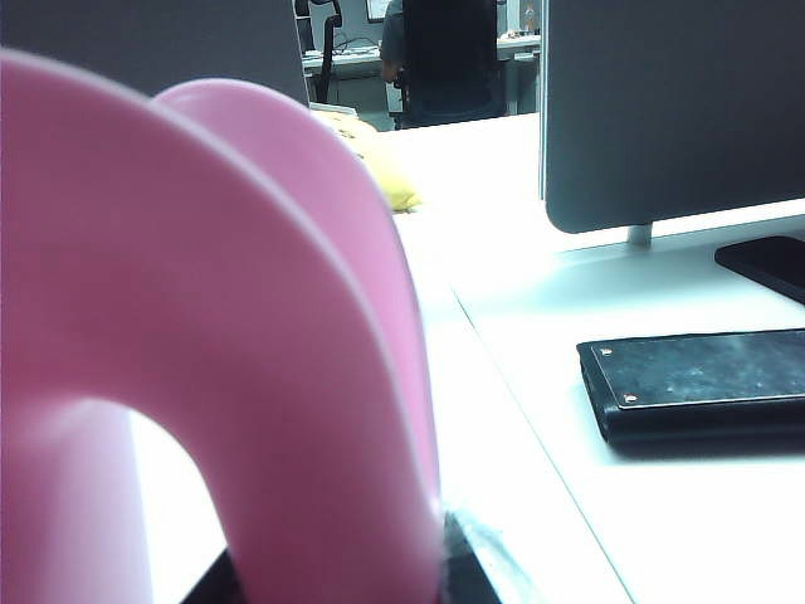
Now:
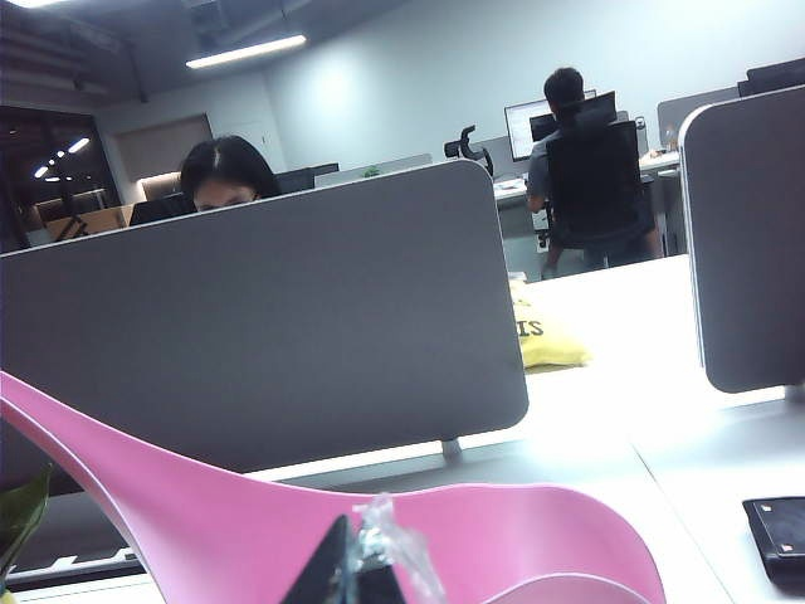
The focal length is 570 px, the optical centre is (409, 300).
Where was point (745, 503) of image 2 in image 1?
[580, 347]
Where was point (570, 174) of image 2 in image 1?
[427, 40]
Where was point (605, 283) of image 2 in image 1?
[452, 136]
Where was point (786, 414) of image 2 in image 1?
[631, 257]
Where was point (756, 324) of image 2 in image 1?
[608, 144]
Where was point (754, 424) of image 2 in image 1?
[594, 267]
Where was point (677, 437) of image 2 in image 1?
[506, 281]
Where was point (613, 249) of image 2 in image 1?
hidden
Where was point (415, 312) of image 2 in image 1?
[156, 88]
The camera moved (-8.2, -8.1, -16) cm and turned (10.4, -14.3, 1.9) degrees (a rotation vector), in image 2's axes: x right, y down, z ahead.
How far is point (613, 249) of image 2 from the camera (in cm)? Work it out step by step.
Same point in image 1: hidden, so can't triangulate
Depth by eye: about 296.4 cm
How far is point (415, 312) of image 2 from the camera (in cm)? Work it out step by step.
Same point in image 1: (156, 88)
Lens distortion: small
Without the rotation = (156, 88) rotated by (-10.4, 14.3, -1.9) degrees = (315, 216)
Parallax in x = 315 - 415 = -100 px
Pixels from centre = 315 - 409 = -94 px
Depth = (focal length * move right - pixels from centre * move ahead) / parallax = (570 * (-8.2) - (-94) * (-16)) / (-100) = (-4674 - 1504) / (-100) = -6178 / (-100) = 61.8 cm
